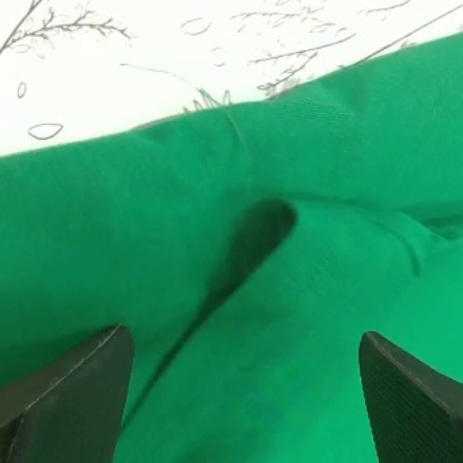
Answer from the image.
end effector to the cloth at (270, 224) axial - 4.4 centimetres.
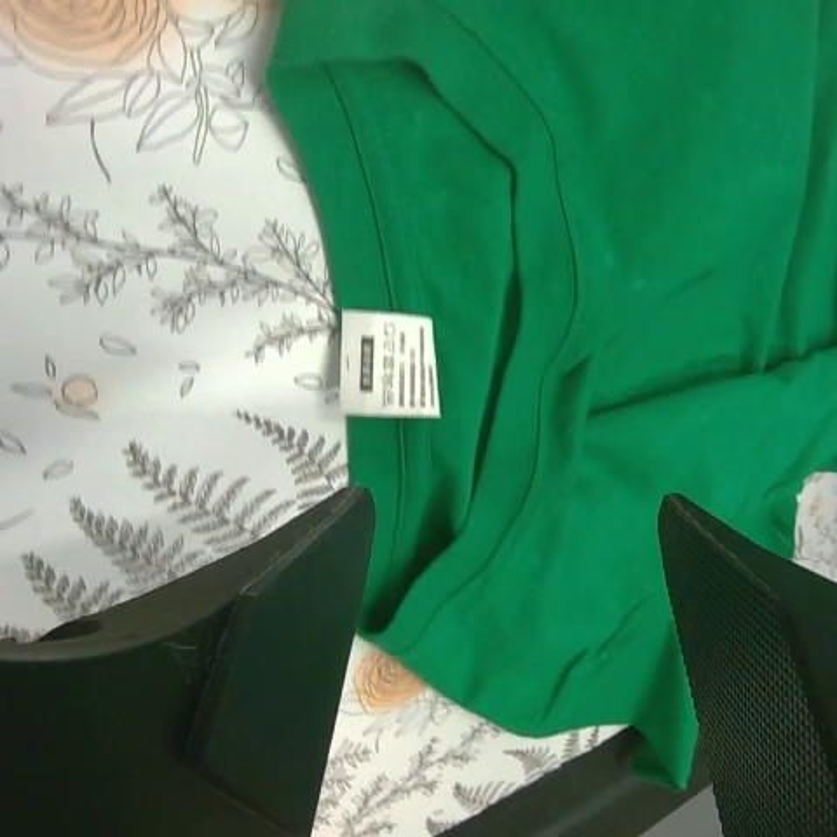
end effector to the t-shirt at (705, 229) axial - 13.1 centimetres.
